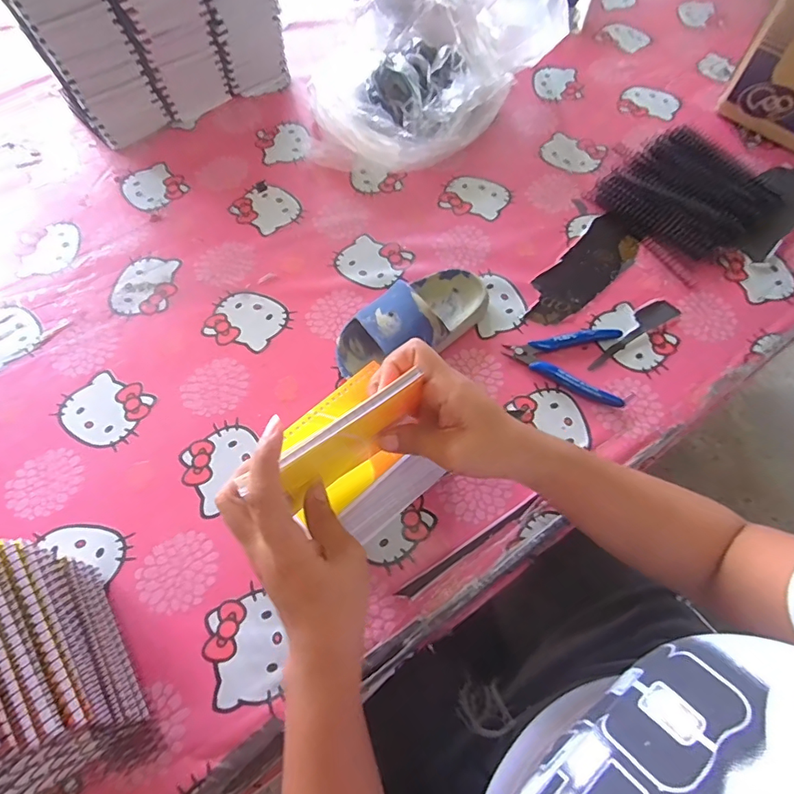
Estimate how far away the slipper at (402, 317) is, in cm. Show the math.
Opposite edges: (337, 339), (488, 295)
Actual span across the line of sight: about 15.8 cm
Span in the image = sqrt((488 - 337)^2 + (339 - 295)^2) = 157 px
Focal length: about 480 px
Depth = focal length * actual span / span in the image = 480 * 15.8 / 157 = 48.3 cm
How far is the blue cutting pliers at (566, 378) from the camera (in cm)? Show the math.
Opposite edges: (507, 348), (625, 404)
Actual span across the line of sight: about 13.2 cm
Span in the image = sqrt((625 - 507)^2 + (404 - 348)^2) = 131 px
Depth = focal length * actual span / span in the image = 480 * 13.2 / 131 = 48.4 cm
